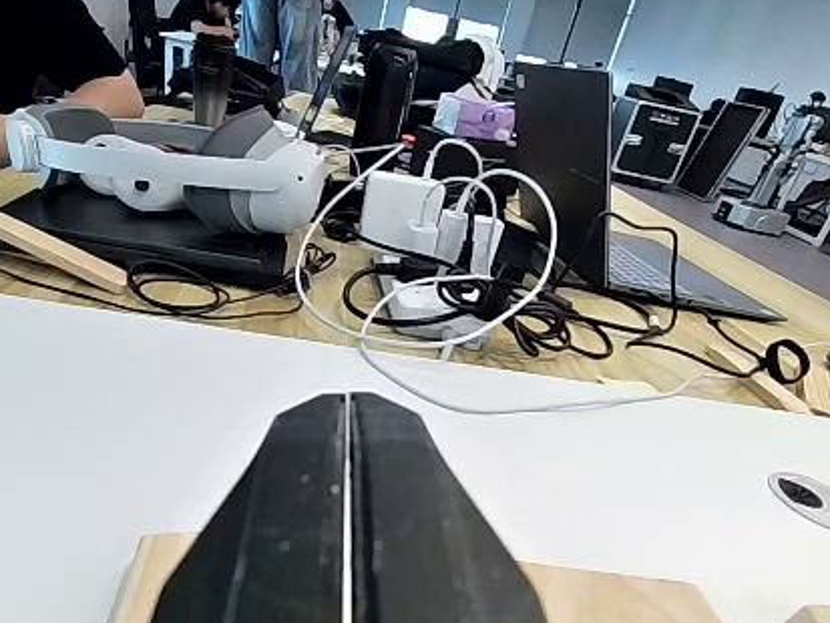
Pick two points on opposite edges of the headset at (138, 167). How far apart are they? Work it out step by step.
True size ≈ 28.0 cm
Edge pixels: (12, 165), (325, 172)
Size in pixels = √((325 - 12)² + (172 - 165)²) = 313 px
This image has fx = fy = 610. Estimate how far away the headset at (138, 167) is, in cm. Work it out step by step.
Distance from the camera = focal length × true size / size in pixels = 610 × 28.0 / 313 = 54.6 cm
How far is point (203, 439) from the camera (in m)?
0.337
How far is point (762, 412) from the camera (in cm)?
51.6
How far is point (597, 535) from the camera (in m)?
0.333
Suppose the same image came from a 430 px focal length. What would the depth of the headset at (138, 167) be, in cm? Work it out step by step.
Distance from the camera = focal length × true size / size in pixels = 430 × 28.0 / 313 = 38.5 cm
